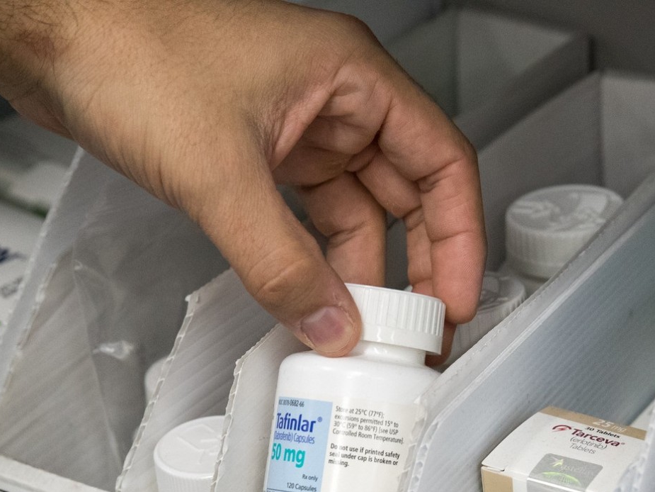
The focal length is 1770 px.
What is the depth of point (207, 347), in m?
0.667
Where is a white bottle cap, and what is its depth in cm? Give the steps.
Location: (554, 225)
Edges: (507, 256), (611, 191)
Size in pixels = sqrt((611 - 507)**2 + (256 - 191)**2) = 123 px
Physical size ~ 5.2 cm
Depth = focal length * physical size / size in pixels = 1770 * 5.2 / 123 = 74.8 cm
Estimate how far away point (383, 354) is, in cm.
61.0
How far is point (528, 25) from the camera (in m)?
0.880
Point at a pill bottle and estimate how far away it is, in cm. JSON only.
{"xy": [345, 442], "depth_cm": 58.7}
